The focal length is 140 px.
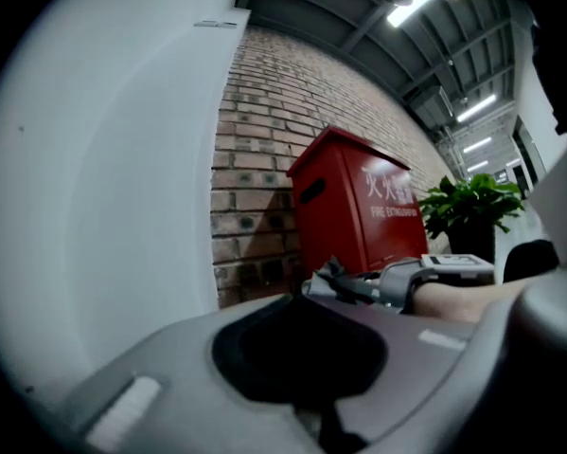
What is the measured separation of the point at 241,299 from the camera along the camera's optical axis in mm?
306

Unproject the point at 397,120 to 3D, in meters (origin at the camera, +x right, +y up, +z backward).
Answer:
(1.285, 1.212, -1.126)

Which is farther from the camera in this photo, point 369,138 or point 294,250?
point 369,138

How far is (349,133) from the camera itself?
230 millimetres

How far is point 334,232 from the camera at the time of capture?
0.243m

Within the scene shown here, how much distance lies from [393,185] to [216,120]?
52.6 centimetres

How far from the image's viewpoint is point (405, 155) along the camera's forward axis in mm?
901

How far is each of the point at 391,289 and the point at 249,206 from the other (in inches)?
13.02

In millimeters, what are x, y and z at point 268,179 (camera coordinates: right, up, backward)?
(-43, 133, -389)

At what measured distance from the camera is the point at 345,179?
216 millimetres

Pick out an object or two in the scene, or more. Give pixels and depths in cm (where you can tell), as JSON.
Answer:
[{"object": "potted plant", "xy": [467, 203]}, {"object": "box", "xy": [358, 211], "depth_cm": 21.0}, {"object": "brick wall", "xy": [262, 154], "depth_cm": 40.1}]

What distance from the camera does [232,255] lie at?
319 mm

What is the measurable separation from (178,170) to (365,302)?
317 mm

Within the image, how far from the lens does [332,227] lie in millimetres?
248

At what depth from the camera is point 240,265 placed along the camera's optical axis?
32.1 centimetres

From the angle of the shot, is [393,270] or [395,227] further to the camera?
[395,227]

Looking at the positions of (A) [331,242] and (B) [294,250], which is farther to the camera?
(B) [294,250]

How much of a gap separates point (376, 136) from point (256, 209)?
931 mm
